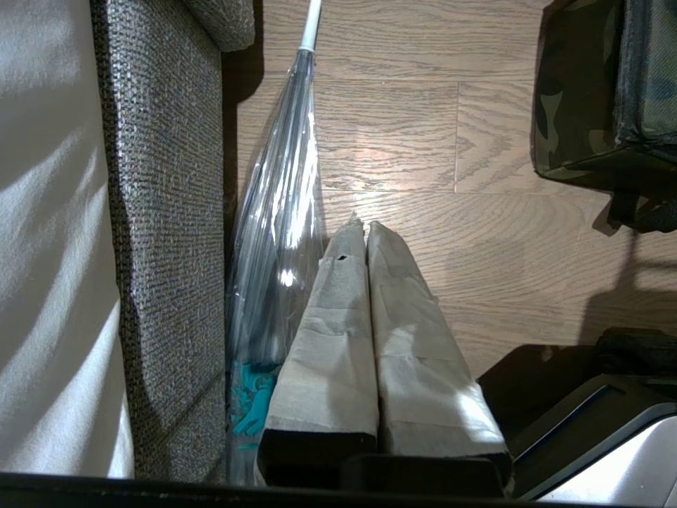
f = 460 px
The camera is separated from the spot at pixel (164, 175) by 28.7 cm.
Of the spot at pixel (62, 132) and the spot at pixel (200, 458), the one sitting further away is the spot at pixel (200, 458).
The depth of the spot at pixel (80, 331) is 20.1 cm.
